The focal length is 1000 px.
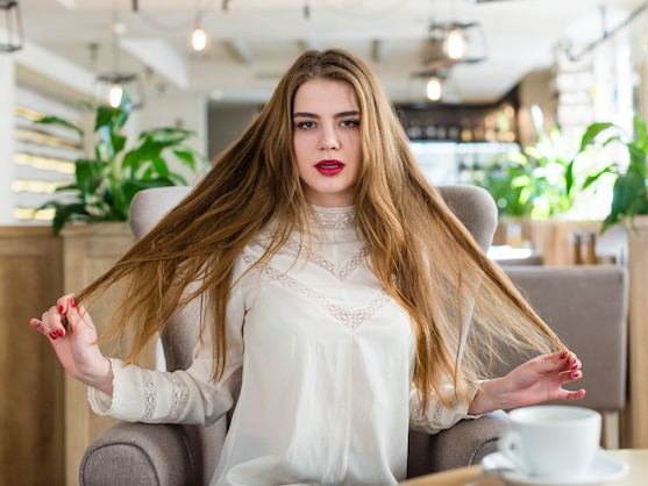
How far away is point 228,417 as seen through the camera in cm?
216

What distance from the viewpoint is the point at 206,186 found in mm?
1863

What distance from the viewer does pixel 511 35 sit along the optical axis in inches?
434

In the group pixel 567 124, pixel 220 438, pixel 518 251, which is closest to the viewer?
pixel 220 438

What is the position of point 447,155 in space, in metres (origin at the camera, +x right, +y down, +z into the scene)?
(2.15, -1.53, 17.45)

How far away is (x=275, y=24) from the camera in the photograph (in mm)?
10095

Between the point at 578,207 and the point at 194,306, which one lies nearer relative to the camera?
the point at 194,306

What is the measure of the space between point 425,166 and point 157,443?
15904mm

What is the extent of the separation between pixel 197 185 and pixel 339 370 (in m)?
0.48

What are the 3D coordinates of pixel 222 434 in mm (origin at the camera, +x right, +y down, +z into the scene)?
(-216, 408, 2135)

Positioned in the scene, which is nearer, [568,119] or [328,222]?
[328,222]

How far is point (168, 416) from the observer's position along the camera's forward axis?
1.70m

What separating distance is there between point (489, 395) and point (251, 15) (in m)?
8.40

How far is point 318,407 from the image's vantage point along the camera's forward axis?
1646 millimetres

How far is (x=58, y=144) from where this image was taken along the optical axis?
40.7 ft

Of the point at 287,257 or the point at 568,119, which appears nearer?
the point at 287,257

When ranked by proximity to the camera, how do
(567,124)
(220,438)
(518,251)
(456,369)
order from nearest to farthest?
(456,369)
(220,438)
(518,251)
(567,124)

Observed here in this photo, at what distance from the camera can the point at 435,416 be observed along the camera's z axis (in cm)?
173

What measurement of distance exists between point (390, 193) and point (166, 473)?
2.03 feet

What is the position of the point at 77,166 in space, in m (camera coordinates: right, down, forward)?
(-0.83, -0.26, 3.36)

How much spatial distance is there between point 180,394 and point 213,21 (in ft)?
28.1

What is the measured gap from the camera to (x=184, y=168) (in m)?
15.6

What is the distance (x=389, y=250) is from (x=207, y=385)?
0.40 metres
